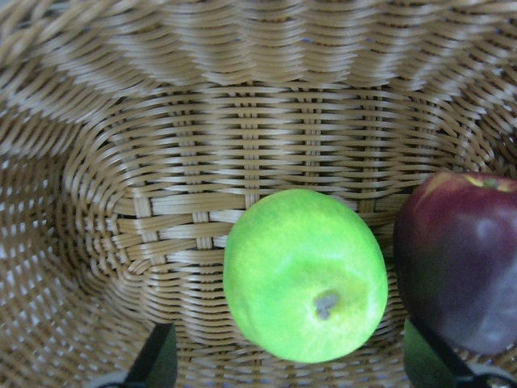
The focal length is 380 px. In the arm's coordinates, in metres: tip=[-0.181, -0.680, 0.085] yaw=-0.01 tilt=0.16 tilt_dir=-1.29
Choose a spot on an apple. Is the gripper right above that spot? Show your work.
Apple: at (305, 278)
Where the gripper would land: (287, 329)
Error right in the image ≈ 0.008 m
Error up in the image ≈ 0.024 m
Image right, in the arm's axes = (cos(yaw), sin(yaw)) = (cos(-0.01), sin(-0.01)) = (1.000, -0.010)
Image up, in the arm's axes = (-sin(yaw), cos(yaw)) = (0.010, 1.000)
Move = error right × image right + error up × image up = 0.008 × (1.000, -0.010) + 0.024 × (0.010, 1.000) = (0.008, 0.024) m
Target = tip + move = (-0.181, -0.680) + (0.008, 0.024) = (-0.173, -0.656) m
Length of the move = √(0.008² + 0.024²) = 0.025 m
Lined up (within 0.02 m)? 0.025 ≥ 0.02, so no
